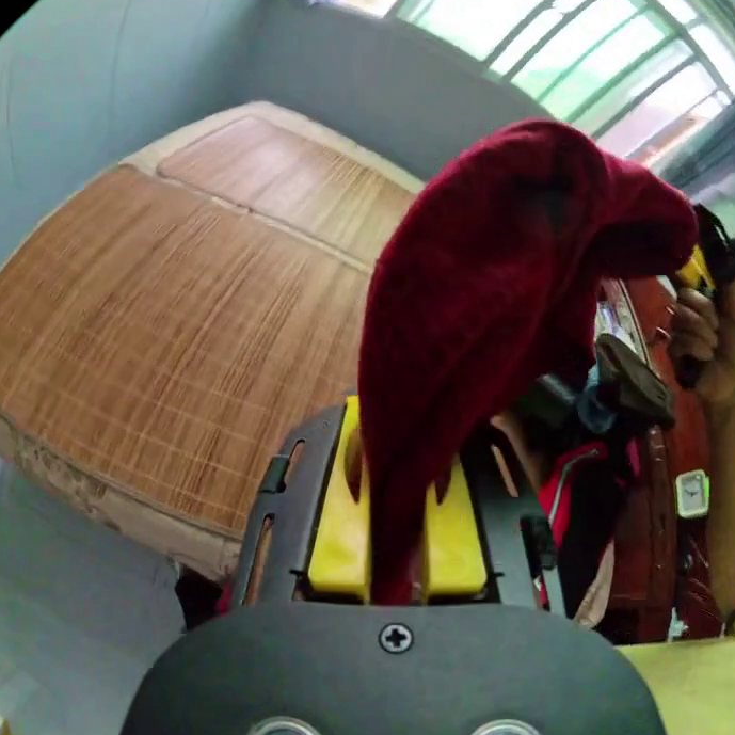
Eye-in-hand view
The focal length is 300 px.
**Taking 3 inches as the threshold, is pixel <450, 651> beyond it from the camera?**
no

**From the viewpoint of this shot, is pixel <492, 613> under 3 inches away?**
yes

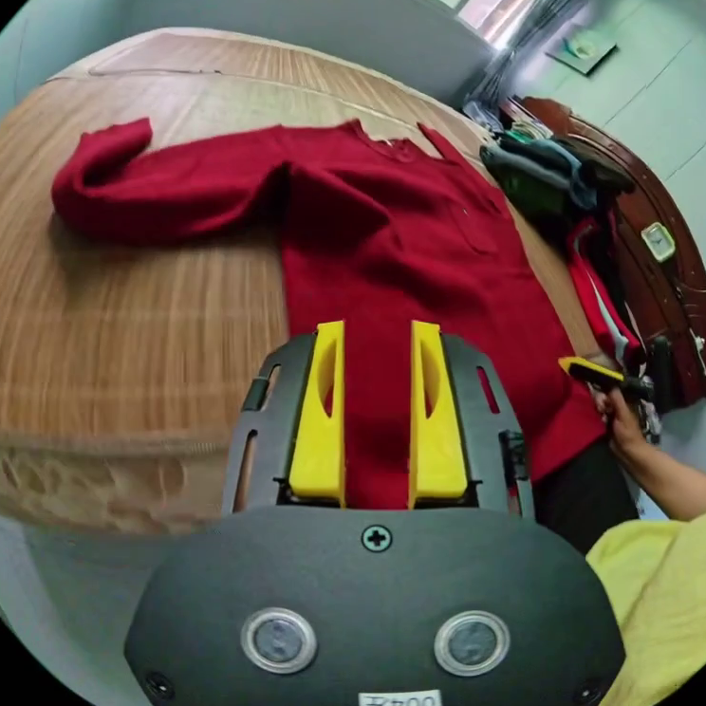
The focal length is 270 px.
**Taking 20 inches as the threshold, is pixel <390, 372> beyond it from the camera?**
no

**From the viewpoint of this shot, is pixel <380, 108> under 50 inches away?**
yes

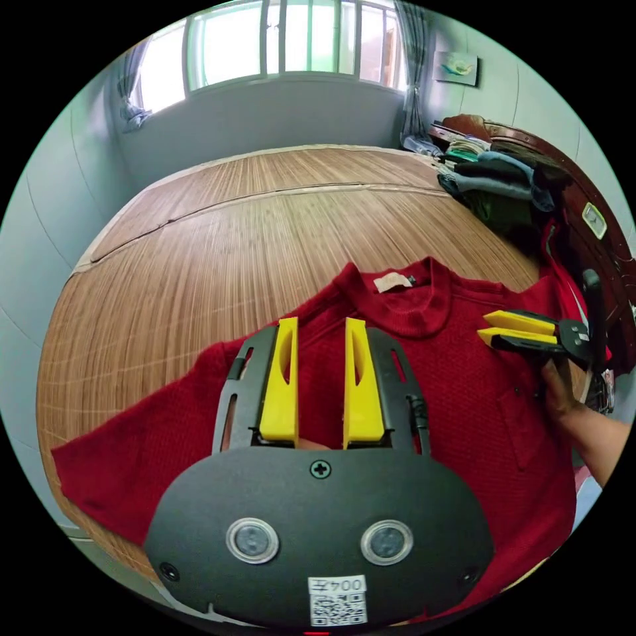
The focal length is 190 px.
**Taking 4 inches as the threshold, is pixel <184, 297> beyond it from the camera?**
yes

**From the viewpoint of this shot, is pixel <324, 314> under 19 inches away?**
yes

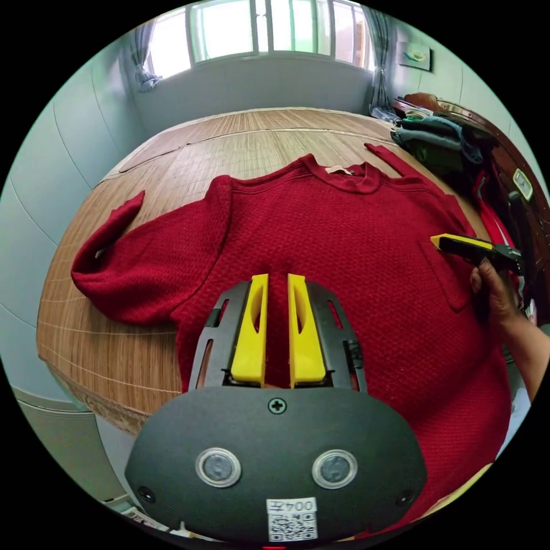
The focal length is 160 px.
**Taking 4 inches as the threshold, is pixel <278, 255> beyond it from the camera?**
yes

**From the viewpoint of this shot, is pixel <403, 279> under 4 inches away?**
no

